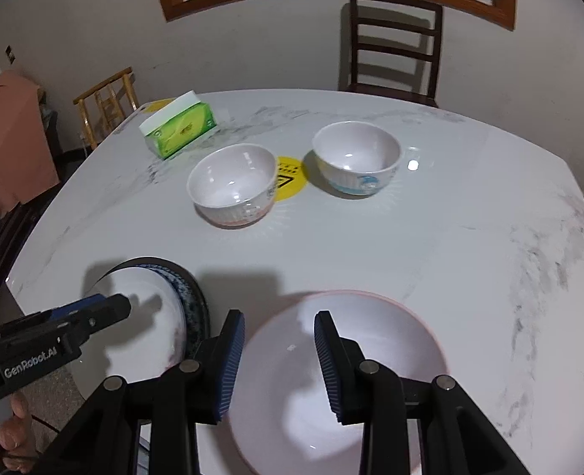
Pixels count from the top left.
the bamboo chair at pixel <107, 103> / the green tissue box at pixel <179, 129> distance - 47.3 in.
the ribbed white bowl at pixel <234, 184> / the dark wooden chair at pixel <395, 50> distance - 33.6 in.
the blue-patterned bowl at pixel <356, 163> / the pink-rimmed white plate at pixel <409, 336> distance - 10.8 in.
the white marble table at pixel <472, 230> / the yellow round sticker at pixel <289, 173> distance - 10.7 in.
the spot at pixel <229, 274> / the spot at pixel <210, 65> distance - 47.0 in.
